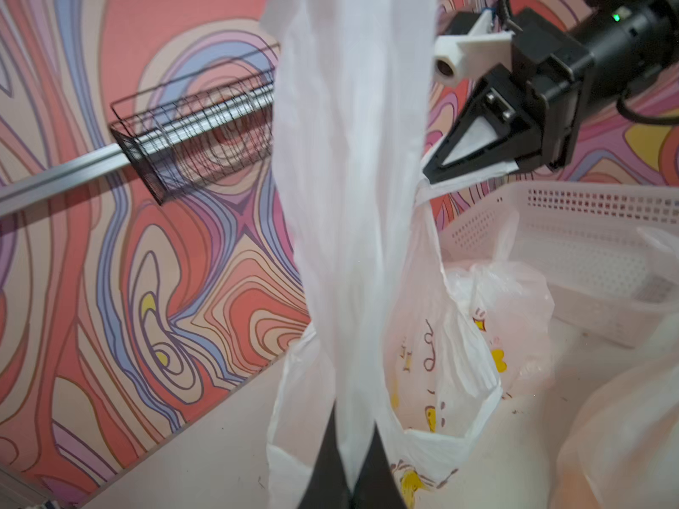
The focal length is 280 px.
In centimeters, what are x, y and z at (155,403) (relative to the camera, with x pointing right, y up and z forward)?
(-35.5, -27.0, 56.7)

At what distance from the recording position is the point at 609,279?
45.4 cm

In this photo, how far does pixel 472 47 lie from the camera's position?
0.230 metres

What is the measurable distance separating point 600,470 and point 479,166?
235mm

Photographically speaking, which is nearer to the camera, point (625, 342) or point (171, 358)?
point (625, 342)

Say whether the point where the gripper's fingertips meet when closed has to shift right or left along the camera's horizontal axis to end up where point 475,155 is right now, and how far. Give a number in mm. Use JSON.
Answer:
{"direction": "right", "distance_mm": 98}

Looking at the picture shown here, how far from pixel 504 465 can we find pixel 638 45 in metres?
0.377

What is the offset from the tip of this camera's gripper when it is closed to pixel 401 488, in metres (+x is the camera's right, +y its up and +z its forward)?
(0.055, -0.156, 0.172)

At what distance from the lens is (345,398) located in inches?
3.00

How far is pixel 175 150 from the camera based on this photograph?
49.7cm

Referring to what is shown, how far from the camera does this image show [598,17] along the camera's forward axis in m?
0.170

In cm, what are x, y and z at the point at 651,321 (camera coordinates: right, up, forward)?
(35.7, -7.2, 31.4)

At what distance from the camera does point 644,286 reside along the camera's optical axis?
41.9cm

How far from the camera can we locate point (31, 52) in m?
0.400

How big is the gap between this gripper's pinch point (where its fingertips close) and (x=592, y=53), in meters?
0.228

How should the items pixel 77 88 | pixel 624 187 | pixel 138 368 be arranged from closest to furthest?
pixel 77 88, pixel 624 187, pixel 138 368

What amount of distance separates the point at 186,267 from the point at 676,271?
0.659m

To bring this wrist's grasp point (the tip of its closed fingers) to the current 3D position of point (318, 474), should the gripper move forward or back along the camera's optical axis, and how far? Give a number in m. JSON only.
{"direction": "back", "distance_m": 0.032}

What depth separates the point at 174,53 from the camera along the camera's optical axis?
1.542 ft

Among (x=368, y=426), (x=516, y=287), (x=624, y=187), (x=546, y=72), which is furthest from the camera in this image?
(x=624, y=187)

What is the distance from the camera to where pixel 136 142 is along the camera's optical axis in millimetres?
431

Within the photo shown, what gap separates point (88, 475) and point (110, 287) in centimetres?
33.6

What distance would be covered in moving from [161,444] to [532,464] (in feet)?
2.105

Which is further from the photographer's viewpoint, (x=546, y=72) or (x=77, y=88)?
(x=77, y=88)

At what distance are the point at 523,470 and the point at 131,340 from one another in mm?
623

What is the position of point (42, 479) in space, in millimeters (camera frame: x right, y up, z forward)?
(-508, -361, 509)

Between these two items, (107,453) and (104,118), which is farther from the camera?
(107,453)
